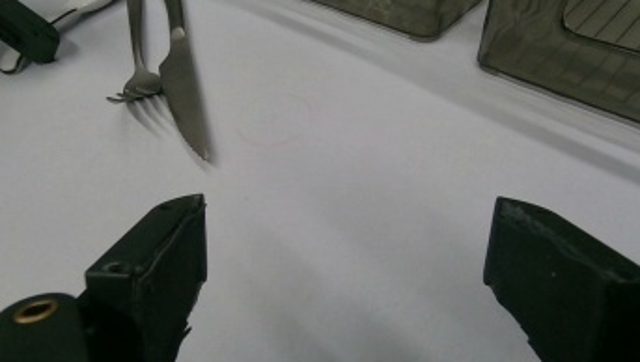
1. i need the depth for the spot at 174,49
about 25.5 centimeters
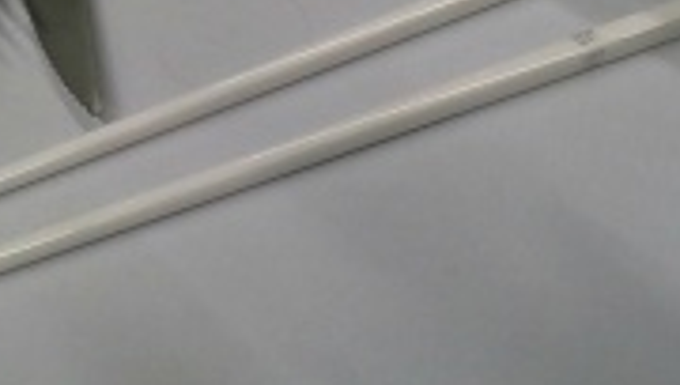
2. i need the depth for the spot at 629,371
about 15.4 centimeters
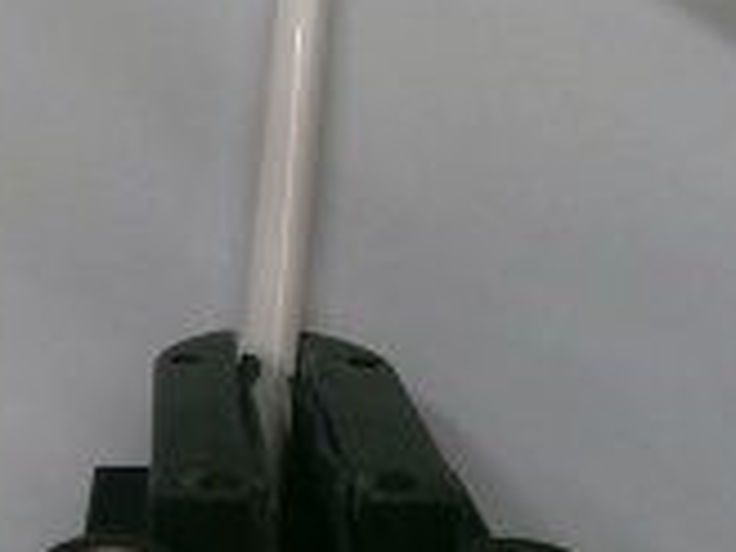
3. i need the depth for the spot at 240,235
about 12.0 centimeters
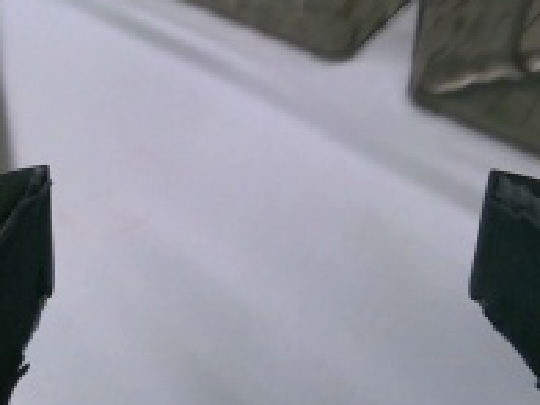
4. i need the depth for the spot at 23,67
about 25.0 centimeters
